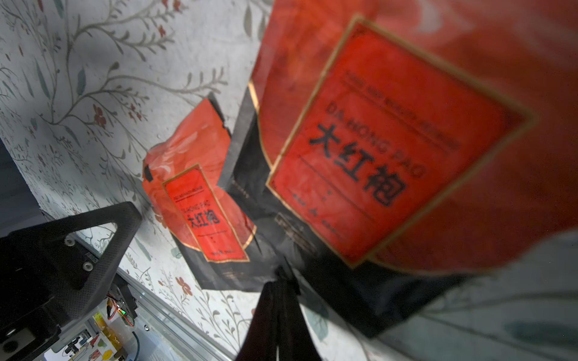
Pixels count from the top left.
What is the depth value of the surface at column 334, row 199? Answer: 6.1 centimeters
distance camera the surface at column 227, row 19 Answer: 6.4 centimeters
Is the surface at column 443, row 347 located more distant from the camera compared to the surface at column 189, row 123? Answer yes or no. Answer: no
Tell me the distance from the camera to the surface at column 76, row 118. Answer: 15.8 centimeters
